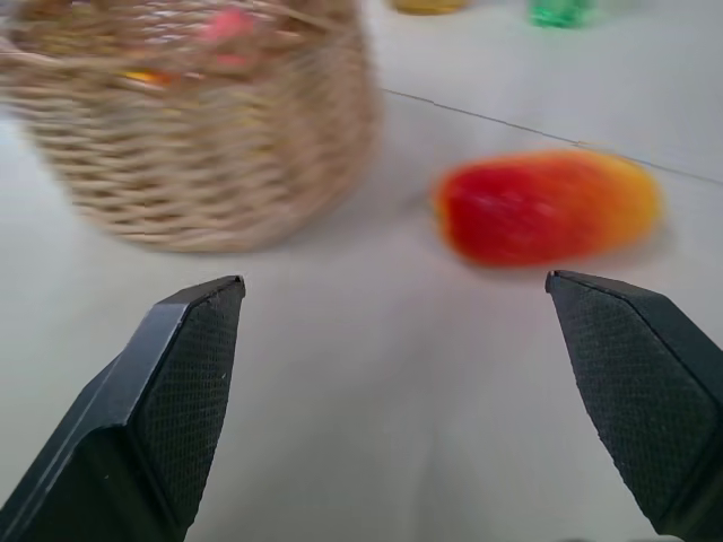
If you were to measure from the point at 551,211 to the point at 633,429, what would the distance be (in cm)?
13.1

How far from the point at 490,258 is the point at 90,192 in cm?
18.8

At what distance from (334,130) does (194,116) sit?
0.237 ft

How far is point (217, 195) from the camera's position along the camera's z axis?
0.20 metres

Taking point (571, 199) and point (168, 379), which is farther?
point (571, 199)

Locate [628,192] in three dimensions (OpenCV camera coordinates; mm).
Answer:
(121, -35, 195)

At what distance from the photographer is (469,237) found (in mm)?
189

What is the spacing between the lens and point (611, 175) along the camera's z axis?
19.5 centimetres

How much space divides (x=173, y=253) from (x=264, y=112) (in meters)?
0.10

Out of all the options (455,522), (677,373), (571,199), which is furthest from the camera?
(571,199)

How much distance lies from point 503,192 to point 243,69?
11.6 cm

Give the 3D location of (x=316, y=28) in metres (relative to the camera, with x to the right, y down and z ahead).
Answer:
(-0.016, -0.103, 0.188)

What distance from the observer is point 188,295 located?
3.23 inches

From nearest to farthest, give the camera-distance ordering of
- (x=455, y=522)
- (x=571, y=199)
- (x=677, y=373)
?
(x=677, y=373), (x=455, y=522), (x=571, y=199)

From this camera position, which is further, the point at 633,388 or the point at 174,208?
the point at 174,208

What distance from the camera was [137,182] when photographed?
0.19 metres

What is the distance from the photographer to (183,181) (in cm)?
19.3

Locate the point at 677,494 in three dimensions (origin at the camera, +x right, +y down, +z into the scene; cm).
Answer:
(4.6, 3.2, 6.3)

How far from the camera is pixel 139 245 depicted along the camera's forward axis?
24.3 centimetres

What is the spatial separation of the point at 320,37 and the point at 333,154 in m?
0.06

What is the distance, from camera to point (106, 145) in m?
0.18

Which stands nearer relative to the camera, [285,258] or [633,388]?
[633,388]

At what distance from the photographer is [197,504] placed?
71mm
